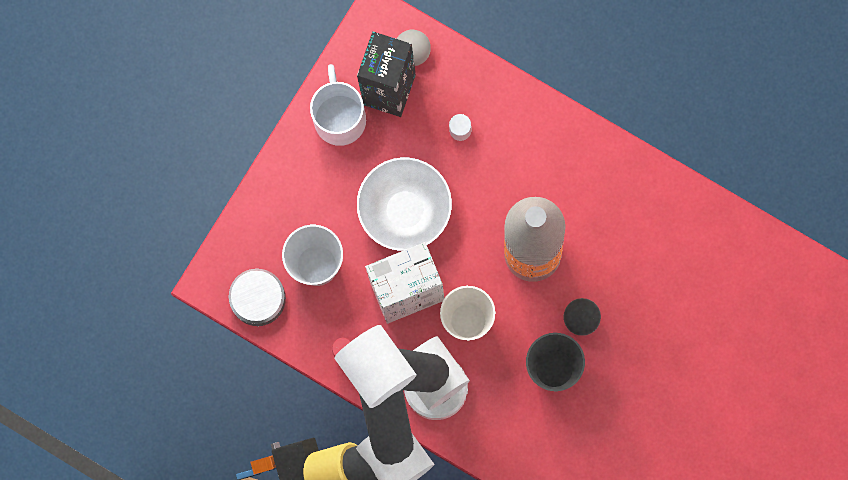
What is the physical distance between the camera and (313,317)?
4.099 m

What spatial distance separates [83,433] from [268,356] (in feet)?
1.192

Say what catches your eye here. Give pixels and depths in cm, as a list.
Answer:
- cylinder [460, 127]: 410.3 cm

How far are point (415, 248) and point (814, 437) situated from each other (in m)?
0.674

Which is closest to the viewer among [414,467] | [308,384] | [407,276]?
[414,467]

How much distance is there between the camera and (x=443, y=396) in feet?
12.613

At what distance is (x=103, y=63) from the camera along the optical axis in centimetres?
498.7

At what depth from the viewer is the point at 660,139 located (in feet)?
16.186

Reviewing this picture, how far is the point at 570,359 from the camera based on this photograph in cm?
407.0

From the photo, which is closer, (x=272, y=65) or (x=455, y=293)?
(x=455, y=293)

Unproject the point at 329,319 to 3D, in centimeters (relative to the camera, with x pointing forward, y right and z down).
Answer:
(409.8, -14.4, 12.2)

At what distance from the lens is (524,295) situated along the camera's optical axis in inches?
161.25

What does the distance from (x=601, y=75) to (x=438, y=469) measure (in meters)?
0.788

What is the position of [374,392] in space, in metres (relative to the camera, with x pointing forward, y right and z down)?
(3.406, -0.063, 0.194)

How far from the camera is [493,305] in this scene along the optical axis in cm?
400.5

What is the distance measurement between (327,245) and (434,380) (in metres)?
0.427

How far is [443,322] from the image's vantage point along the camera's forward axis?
400.3cm

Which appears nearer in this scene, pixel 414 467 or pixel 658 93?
pixel 414 467
